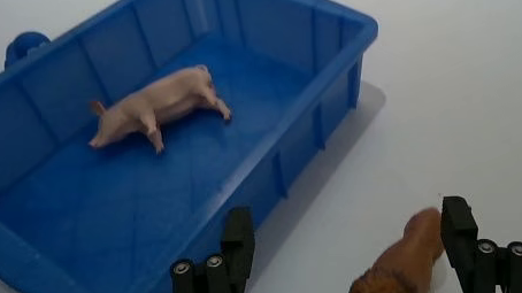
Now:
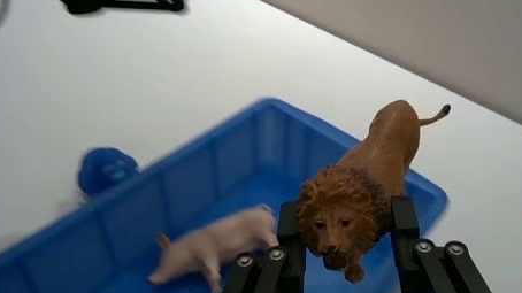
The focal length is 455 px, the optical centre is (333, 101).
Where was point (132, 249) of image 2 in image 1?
[70, 122]
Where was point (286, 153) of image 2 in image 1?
[220, 16]
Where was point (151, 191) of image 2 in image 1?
[73, 59]
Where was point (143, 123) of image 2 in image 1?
[72, 14]
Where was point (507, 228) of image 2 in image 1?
[451, 60]
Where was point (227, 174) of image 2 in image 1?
[159, 43]
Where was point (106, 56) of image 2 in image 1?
out of view
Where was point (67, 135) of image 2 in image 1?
out of view
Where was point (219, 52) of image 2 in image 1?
out of view
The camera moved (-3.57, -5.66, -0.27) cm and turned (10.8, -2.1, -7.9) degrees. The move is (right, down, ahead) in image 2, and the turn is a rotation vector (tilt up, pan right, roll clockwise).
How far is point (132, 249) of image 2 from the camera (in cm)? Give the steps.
In image 1: (70, 122)
Lens distortion: small
With the camera's turn undone = (70, 122) rotated by (-10.8, 2.1, 7.9) degrees = (81, 172)
Disparity in y = 172 - 249 = -77 px
Pixels from centre = 172 - 101 = 71 px
Depth = (focal length * move down - pixels from centre * move ahead) / disparity = (455 * (-5.66) - 71 * (-0.27)) / (-77) = (-2575.3 - (-19.17)) / (-77) = -2556.13 / (-77) = 33.2 cm
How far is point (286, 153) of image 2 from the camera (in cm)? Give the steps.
In image 1: (220, 16)
Lens distortion: small
With the camera's turn undone = (220, 16) rotated by (-10.8, 2.1, 7.9) degrees = (246, 90)
Disparity in y = 90 - 153 = -63 px
Pixels from centre = 90 - 101 = -11 px
Depth = (focal length * move down - pixels from centre * move ahead) / disparity = (455 * (-5.66) - (-11) * (-0.27)) / (-63) = (-2575.3 - 2.97) / (-63) = -2578.27 / (-63) = 40.9 cm
